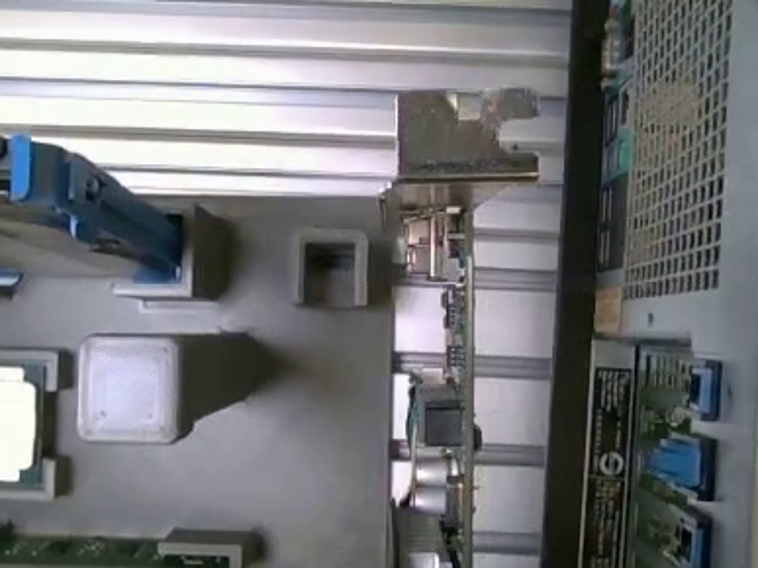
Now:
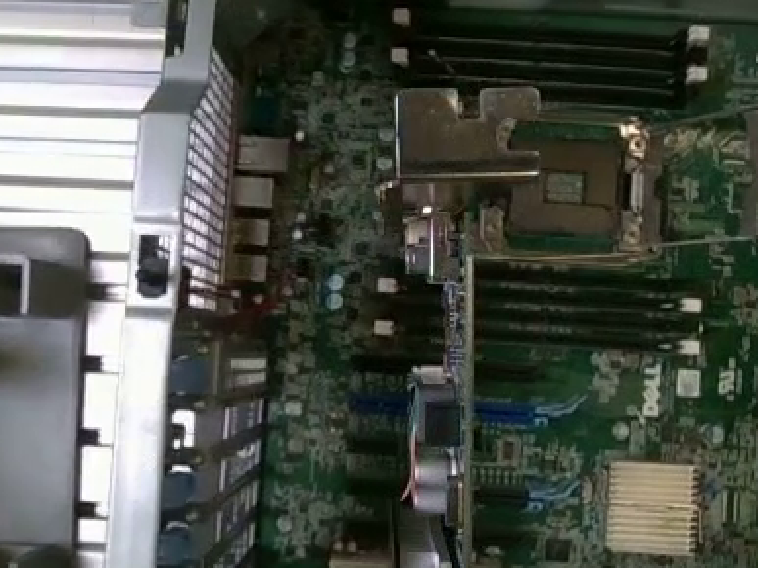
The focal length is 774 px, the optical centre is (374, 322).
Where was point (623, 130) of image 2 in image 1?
out of view
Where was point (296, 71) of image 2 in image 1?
hidden
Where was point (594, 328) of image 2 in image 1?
out of view
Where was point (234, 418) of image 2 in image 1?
hidden
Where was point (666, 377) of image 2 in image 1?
out of view
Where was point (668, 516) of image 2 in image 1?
out of view
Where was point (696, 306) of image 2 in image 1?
out of view
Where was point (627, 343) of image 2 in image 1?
out of view
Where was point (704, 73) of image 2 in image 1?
out of view
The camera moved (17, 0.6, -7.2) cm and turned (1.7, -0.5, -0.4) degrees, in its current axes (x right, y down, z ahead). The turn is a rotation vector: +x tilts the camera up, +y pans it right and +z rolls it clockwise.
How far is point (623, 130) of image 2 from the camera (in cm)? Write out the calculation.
Same point in image 1: out of view, so can't triangulate
Estimated depth: about 39.4 cm
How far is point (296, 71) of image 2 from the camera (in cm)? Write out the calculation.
Same point in image 1: hidden, so can't triangulate
Estimated depth: about 40.2 cm
